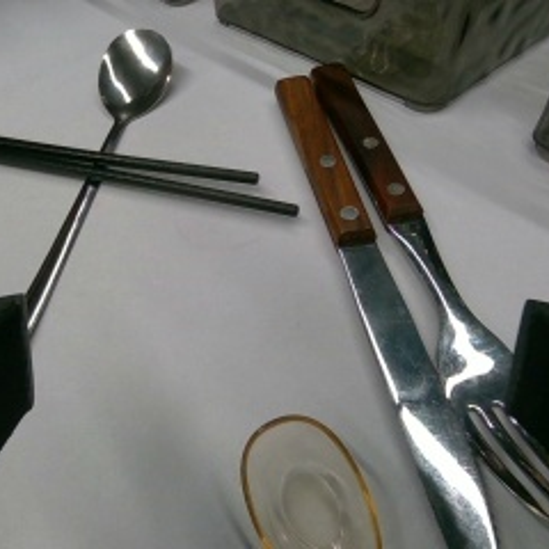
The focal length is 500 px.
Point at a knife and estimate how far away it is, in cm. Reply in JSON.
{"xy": [431, 422], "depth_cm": 12.4}
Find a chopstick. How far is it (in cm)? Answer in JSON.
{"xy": [58, 154], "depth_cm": 21.2}
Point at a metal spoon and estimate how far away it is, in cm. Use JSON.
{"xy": [138, 62], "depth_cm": 23.4}
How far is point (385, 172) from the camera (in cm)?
17.4
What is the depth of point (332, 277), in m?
0.159
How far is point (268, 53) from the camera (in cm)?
25.3
